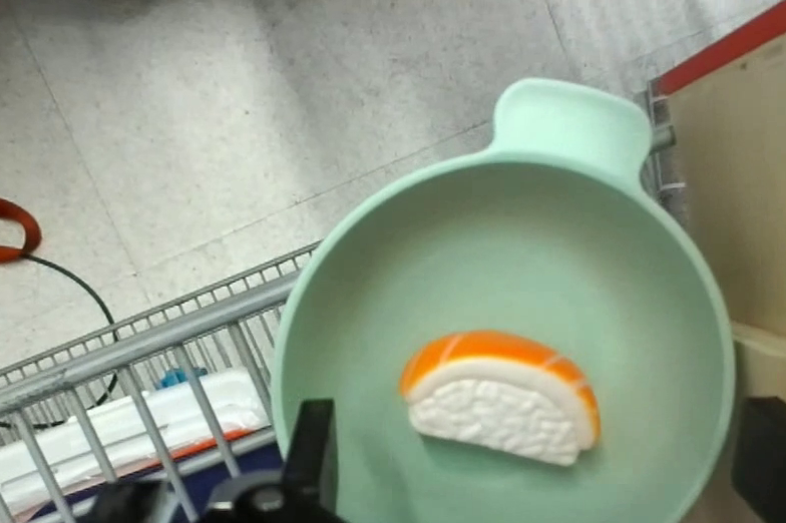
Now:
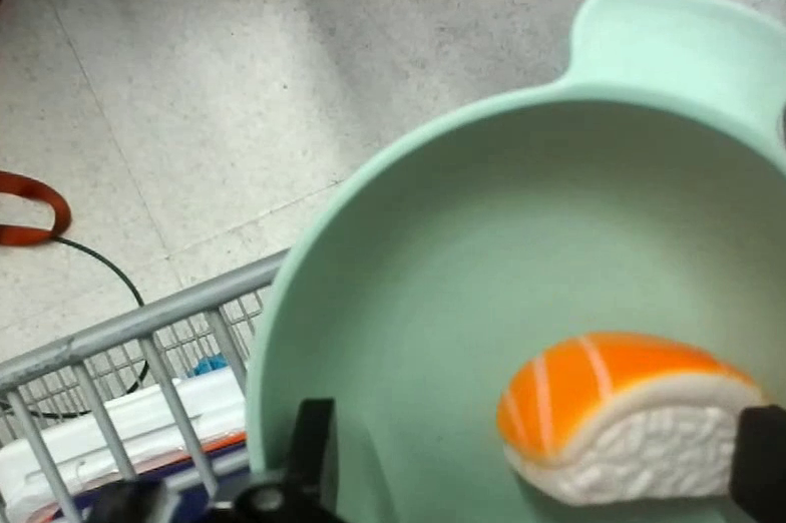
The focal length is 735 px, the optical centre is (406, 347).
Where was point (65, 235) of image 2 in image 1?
[35, 253]
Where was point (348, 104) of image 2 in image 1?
[307, 130]
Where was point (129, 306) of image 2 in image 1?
[99, 321]
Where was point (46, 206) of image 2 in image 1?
[16, 226]
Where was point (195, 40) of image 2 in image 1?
[161, 68]
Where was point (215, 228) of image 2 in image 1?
[181, 246]
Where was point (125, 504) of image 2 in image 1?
on the gripper
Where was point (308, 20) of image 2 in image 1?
[268, 51]
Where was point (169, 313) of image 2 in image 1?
[147, 345]
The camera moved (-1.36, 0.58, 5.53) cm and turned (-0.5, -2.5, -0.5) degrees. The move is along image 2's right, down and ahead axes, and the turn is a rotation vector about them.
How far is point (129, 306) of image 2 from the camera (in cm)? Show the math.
In image 1: (99, 321)
Lens distortion: small
Without the rotation = (99, 321) rotated by (0.5, 2.5, 0.5) degrees = (136, 313)
Parallax in x = 136 - 129 = 7 px, too small to triangulate
Depth by eye ~ 91.2 cm
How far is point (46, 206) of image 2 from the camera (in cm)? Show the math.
In image 1: (16, 226)
Lens distortion: small
Without the rotation = (16, 226) rotated by (0.5, 2.5, 0.5) degrees = (57, 219)
Parallax in y = 219 - 206 = 13 px
Pixels from centre = 219 - 347 = -128 px
Depth = (focal length * move down - pixels from centre * move ahead) / parallax = (735 * 0.58 - (-128) * 5.53) / 13 = (426.3 - (-707.84)) / 13 = 1134.14 / 13 = 87.2 cm
